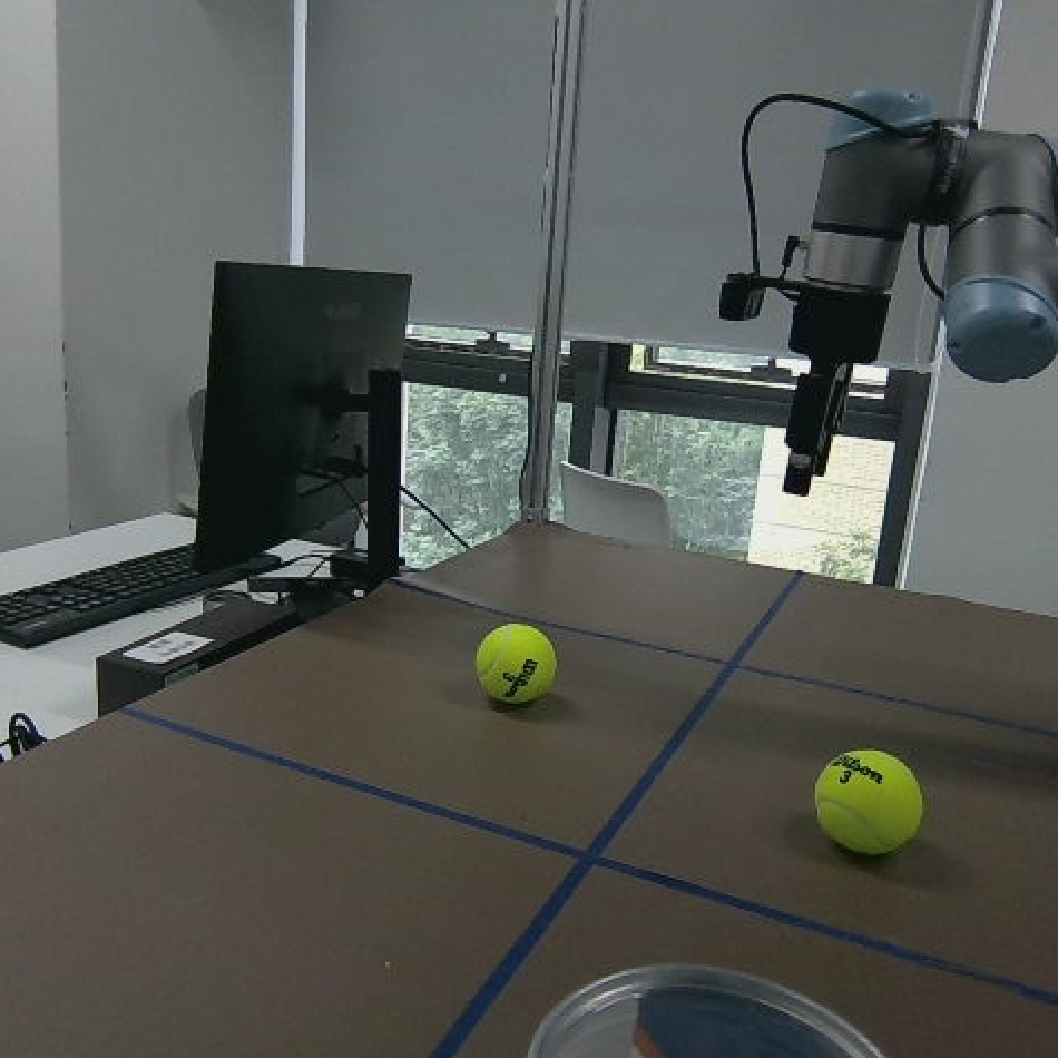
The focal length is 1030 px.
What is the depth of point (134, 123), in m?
2.261
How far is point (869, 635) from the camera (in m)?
1.127
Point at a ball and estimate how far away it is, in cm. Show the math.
Location: (867, 789)
Edge pixels: (816, 802), (923, 802)
Span in the image = 923 − 816 = 107 px
Real span ≈ 6.8 cm
Depth = focal length × real span ÷ span in the image = 1030 × 6.8 ÷ 107 = 65.5 cm
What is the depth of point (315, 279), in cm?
116.6
